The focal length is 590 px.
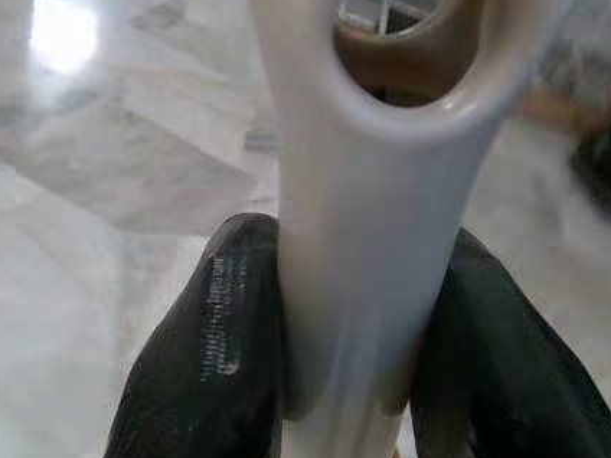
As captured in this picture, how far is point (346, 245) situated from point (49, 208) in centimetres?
102.1

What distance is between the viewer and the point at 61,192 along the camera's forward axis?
3.336 feet

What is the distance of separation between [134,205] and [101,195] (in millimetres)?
60

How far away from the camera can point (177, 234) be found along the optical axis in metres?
1.044

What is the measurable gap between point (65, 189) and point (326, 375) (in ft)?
3.421

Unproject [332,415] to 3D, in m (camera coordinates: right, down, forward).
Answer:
(0.004, 0.026, 0.084)

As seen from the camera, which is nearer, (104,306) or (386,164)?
(386,164)

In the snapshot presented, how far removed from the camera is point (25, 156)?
104.5 cm

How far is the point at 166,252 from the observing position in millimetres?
1007

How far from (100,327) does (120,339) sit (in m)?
0.035

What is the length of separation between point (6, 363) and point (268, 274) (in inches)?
33.83

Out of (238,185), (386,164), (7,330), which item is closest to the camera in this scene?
(386,164)

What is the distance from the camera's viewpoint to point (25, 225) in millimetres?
945

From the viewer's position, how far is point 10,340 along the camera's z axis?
2.713 ft

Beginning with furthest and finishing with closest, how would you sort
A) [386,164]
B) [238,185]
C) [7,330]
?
[238,185] > [7,330] > [386,164]

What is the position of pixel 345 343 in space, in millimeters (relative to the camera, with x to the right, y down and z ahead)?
(5, 14, 73)

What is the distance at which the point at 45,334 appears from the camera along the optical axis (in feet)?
2.776

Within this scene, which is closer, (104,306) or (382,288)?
(382,288)

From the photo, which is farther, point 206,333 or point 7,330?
point 7,330

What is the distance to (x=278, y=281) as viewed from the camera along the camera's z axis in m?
0.073

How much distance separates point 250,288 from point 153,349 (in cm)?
1.3

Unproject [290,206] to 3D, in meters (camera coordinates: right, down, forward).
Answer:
(-0.002, -0.003, 0.067)

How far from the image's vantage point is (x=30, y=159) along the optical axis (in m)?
1.045
